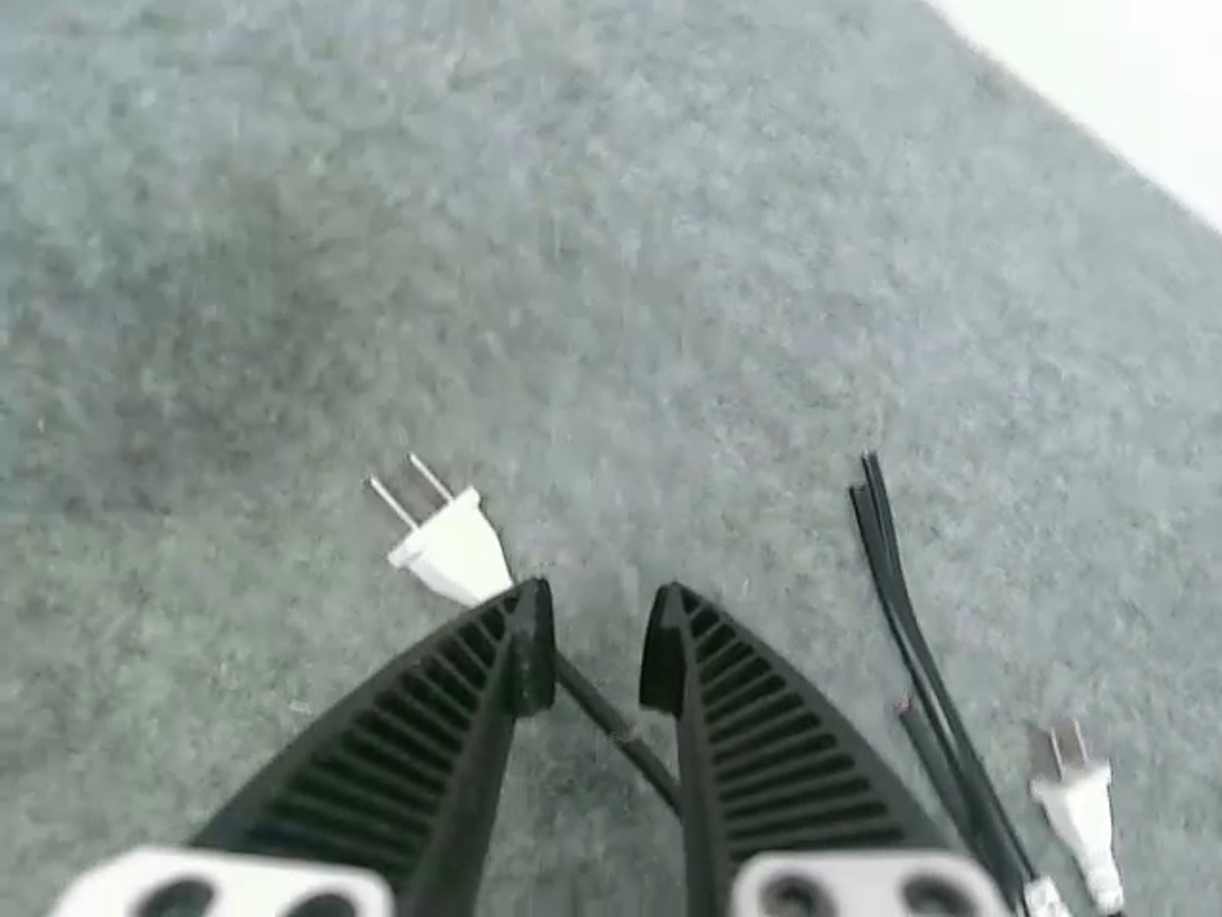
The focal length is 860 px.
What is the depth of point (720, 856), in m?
0.080
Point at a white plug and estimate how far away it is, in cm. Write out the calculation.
Location: (455, 551)
Edges: (387, 554), (482, 513)
Size in the image = √((482 − 387)² + (554 − 513)²) = 103 px
True size ≈ 2.3 cm
Distance from the camera = focal length × true size / size in the image = 860 × 2.3 / 103 = 19.2 cm
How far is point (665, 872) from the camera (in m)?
0.202
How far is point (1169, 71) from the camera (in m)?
0.403
